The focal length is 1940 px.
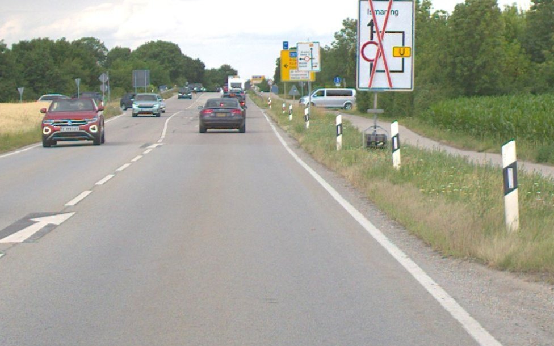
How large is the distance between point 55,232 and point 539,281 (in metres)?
6.92

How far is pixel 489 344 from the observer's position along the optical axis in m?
11.8

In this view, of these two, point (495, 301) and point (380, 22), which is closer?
point (495, 301)

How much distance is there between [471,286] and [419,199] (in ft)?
29.5

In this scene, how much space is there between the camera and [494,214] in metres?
19.6

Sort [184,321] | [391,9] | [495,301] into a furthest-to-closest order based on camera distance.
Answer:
1. [391,9]
2. [495,301]
3. [184,321]

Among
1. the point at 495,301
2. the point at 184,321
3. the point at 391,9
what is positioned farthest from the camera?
the point at 391,9

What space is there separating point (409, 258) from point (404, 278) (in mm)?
1856

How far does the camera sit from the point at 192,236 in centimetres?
2041

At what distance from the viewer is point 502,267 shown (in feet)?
54.0

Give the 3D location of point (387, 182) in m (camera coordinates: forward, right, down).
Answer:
(29.22, 1.66, 0.15)

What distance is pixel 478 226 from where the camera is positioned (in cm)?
1861

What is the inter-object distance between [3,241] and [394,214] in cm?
605

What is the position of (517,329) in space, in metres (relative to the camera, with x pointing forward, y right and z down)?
(12.49, 1.54, 1.00)

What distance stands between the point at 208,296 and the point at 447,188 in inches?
412

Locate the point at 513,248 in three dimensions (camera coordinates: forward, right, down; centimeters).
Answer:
(1688, 205, 64)

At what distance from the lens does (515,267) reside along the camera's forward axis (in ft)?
52.5

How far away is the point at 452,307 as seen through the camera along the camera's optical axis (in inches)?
541

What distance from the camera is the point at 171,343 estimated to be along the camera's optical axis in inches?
461

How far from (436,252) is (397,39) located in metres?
24.2

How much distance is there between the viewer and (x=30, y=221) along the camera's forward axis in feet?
74.9
